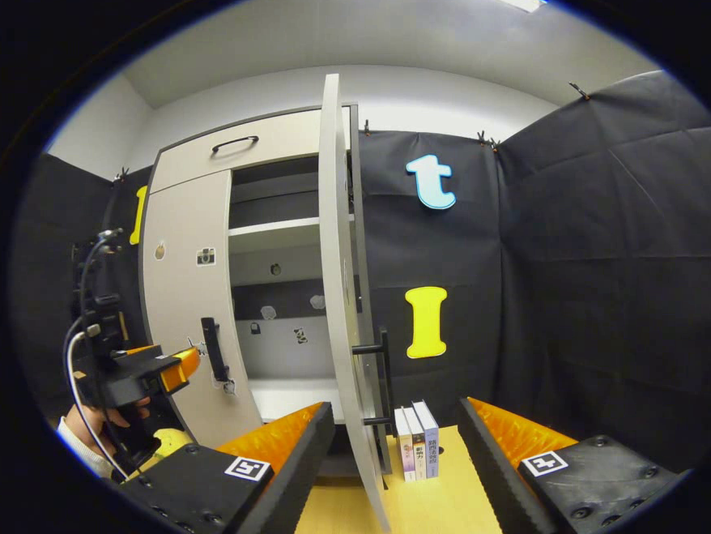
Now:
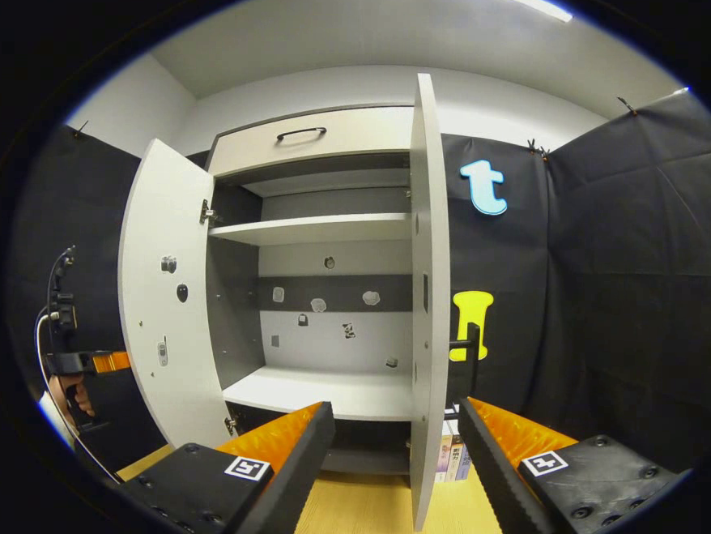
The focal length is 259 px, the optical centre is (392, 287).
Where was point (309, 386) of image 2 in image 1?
[272, 393]
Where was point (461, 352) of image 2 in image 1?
[419, 349]
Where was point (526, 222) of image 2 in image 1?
[476, 214]
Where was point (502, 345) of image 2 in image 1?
[460, 339]
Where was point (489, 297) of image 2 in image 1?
[442, 292]
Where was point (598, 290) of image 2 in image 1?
[554, 278]
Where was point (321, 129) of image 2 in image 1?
[253, 137]
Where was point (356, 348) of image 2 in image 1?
[310, 352]
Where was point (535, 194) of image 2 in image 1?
[485, 185]
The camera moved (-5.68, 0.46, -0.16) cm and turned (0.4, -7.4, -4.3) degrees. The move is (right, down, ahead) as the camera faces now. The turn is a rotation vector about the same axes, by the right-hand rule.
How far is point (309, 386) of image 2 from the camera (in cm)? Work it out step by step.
Same point in image 1: (272, 393)
Lens distortion: too large to triangulate
Depth by eye: about 57.1 cm
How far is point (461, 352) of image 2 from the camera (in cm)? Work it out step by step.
Same point in image 1: (419, 349)
Lens distortion: too large to triangulate
Depth by eye: about 89.6 cm
